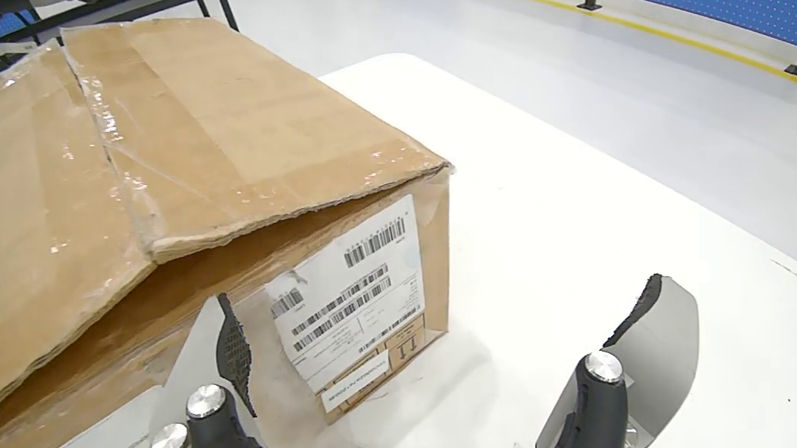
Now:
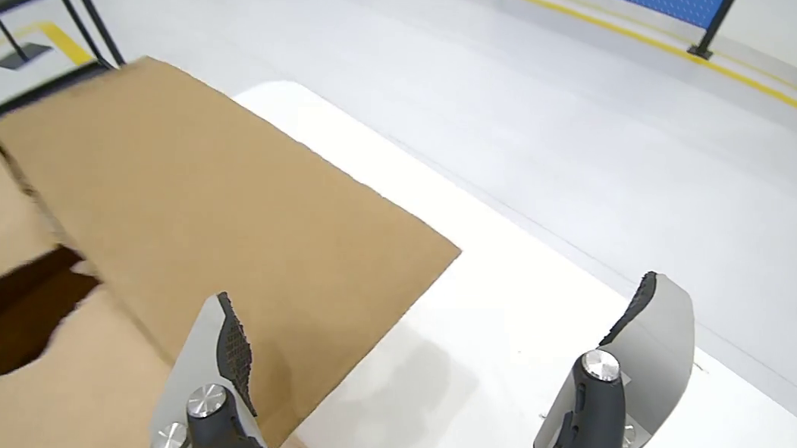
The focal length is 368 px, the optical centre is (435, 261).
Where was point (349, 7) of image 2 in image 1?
[441, 31]
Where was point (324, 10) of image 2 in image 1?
[419, 34]
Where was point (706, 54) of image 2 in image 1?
out of view
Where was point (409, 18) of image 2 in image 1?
[496, 40]
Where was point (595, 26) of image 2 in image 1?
[683, 45]
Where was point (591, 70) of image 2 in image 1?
[678, 86]
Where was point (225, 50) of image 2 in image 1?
[332, 66]
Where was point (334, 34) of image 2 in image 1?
[426, 53]
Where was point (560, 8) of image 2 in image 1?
[647, 30]
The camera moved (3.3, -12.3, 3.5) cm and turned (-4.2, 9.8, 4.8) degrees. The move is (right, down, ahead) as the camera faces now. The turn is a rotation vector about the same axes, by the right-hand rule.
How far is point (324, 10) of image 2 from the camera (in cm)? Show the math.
In image 1: (419, 34)
Lens distortion: small
Corrected for the turn = (419, 34) rotated by (4.2, -9.8, -4.8) degrees = (330, -7)
Shift in y = -7 - 10 = -17 px
Pixels from centre = -7 - 261 = -268 px
Depth = (focal length * move down - pixels from centre * move ahead) / shift = (368 * (-12.3) - (-268) * 3.5) / (-17) = (-4526.4 - (-938)) / (-17) = -3588.4 / (-17) = 211.1 cm
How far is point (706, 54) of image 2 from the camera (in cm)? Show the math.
In image 1: out of view, so can't triangulate
Depth ≈ 200.7 cm
